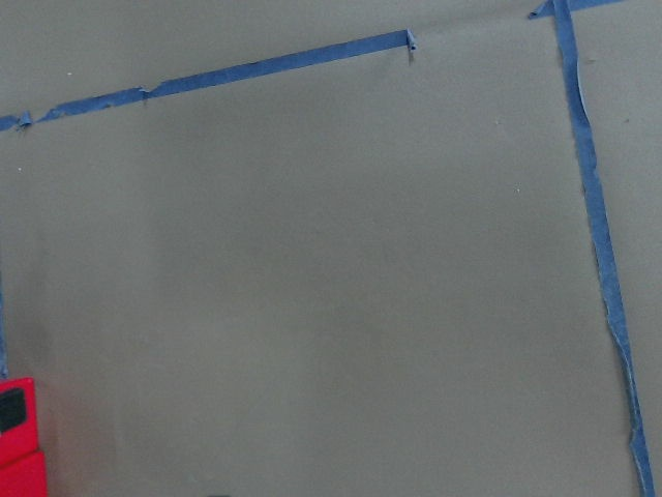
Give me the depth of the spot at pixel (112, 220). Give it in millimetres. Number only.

327

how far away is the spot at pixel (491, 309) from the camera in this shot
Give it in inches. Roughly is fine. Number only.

11

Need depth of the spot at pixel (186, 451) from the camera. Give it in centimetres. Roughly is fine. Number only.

31

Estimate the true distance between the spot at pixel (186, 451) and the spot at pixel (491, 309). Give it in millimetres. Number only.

213

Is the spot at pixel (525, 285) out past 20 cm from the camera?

Yes

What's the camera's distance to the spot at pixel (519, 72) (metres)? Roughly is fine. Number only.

0.29

